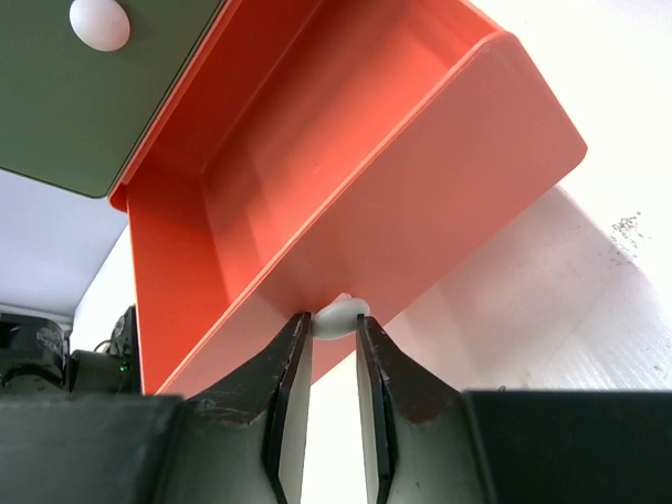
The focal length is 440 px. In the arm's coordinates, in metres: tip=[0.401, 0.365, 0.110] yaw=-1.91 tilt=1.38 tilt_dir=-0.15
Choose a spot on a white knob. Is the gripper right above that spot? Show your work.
White knob: at (100, 22)
Going straight down, the gripper lands at: (333, 324)
Gap right in the picture ≈ -0.046 m
Gap up in the picture ≈ 0.114 m
Picture right, in the arm's axes = (cos(yaw), sin(yaw)) = (cos(-1.91), sin(-1.91)) = (-0.333, -0.943)
Picture up, in the arm's axes = (-sin(yaw), cos(yaw)) = (0.943, -0.333)
Move = gap right × picture right + gap up × picture up = -0.046 × (-0.333, -0.943) + 0.114 × (0.943, -0.333) = (0.123, 0.005) m
Target = tip + move = (0.401, 0.365) + (0.123, 0.005) = (0.524, 0.370) m
Length of the move = √(0.123² + 0.005²) = 0.123 m
Lined up (within 0.02 m)? 0.123 ≥ 0.02, so no
